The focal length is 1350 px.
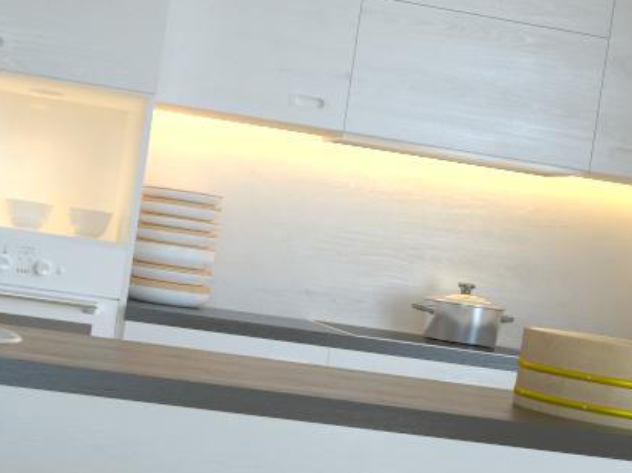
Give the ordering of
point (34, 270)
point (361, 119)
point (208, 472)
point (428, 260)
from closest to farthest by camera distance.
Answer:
1. point (208, 472)
2. point (34, 270)
3. point (361, 119)
4. point (428, 260)

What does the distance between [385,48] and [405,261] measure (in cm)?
79

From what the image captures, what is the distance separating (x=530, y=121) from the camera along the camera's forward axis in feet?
14.0

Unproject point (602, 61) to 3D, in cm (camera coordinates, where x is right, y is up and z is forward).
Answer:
(89, 54, 431)

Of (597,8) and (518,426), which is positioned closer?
(518,426)

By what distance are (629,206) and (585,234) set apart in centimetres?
19

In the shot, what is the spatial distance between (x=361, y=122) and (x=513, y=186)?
0.78 meters

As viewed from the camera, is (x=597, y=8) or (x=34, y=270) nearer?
(x=34, y=270)

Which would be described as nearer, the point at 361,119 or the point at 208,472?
the point at 208,472

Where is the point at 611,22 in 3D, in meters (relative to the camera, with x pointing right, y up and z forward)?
(0.92, 0.67, 4.32)

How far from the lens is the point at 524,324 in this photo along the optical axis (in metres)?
4.68

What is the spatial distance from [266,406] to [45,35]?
1.98m

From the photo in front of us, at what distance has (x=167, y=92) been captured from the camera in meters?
3.98

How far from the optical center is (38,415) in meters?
1.94

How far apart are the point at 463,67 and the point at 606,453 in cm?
222

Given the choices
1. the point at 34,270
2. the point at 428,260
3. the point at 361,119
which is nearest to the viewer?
the point at 34,270

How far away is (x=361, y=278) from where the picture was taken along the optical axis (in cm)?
454

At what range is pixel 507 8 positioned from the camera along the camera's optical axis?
4.23 metres

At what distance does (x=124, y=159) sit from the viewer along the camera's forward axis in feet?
13.8

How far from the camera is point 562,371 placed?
2327 mm

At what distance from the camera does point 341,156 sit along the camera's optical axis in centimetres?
451

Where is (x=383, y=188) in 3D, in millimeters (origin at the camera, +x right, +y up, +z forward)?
(224, 160, 4551)

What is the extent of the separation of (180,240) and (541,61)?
1245 millimetres
